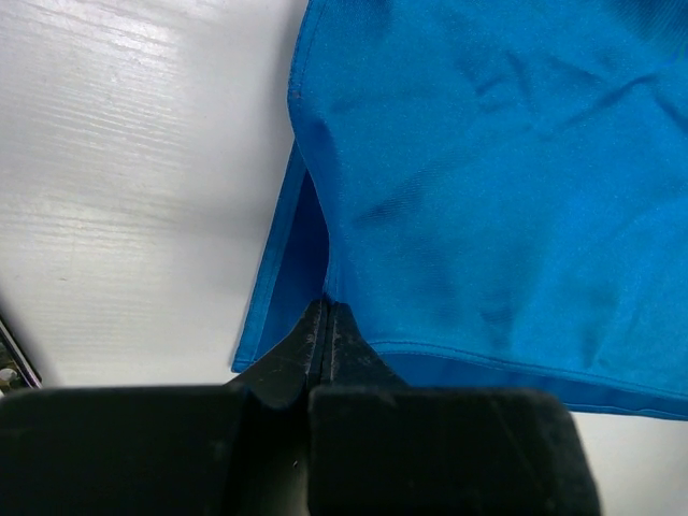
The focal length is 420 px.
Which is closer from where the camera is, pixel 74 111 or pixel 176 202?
pixel 74 111

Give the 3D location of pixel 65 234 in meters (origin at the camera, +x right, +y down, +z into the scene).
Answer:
(-0.112, -0.012, 0.165)

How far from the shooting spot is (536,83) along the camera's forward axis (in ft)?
0.595

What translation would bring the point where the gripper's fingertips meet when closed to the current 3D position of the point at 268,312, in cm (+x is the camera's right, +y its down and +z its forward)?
(-3.2, 0.7, 5.0)

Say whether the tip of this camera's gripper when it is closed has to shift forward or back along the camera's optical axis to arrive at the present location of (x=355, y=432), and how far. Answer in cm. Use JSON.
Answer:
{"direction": "back", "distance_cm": 11.7}

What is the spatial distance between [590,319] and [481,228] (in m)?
0.108

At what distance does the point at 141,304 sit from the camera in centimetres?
18.5

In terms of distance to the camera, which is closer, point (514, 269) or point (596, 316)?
point (514, 269)

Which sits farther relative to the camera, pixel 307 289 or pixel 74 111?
pixel 307 289

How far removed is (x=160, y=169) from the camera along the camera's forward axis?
163 millimetres

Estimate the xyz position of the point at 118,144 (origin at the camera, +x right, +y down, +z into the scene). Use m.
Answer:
(-0.085, -0.045, 0.155)

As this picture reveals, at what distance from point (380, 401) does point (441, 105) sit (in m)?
0.167

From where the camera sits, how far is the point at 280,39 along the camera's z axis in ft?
0.503

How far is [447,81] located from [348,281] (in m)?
0.098

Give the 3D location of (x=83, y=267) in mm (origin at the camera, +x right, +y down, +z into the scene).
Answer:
(-109, 1, 172)

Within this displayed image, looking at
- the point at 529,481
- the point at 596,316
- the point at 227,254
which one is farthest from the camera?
the point at 596,316

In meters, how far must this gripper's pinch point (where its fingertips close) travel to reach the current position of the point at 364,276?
0.058

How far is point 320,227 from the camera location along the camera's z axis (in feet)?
0.613

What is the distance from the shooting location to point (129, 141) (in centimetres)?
15.6

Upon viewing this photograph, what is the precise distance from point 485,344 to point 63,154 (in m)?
0.222

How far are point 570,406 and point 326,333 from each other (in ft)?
0.802

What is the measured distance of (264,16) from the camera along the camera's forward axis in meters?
0.149

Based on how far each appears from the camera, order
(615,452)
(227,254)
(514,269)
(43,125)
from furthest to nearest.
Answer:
(615,452) > (514,269) > (227,254) > (43,125)

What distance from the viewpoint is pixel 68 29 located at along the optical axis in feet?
0.450

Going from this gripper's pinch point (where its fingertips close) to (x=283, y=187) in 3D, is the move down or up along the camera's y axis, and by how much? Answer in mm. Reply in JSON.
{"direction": "up", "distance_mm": 48}

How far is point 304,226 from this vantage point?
0.185 meters

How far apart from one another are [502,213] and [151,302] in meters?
0.170
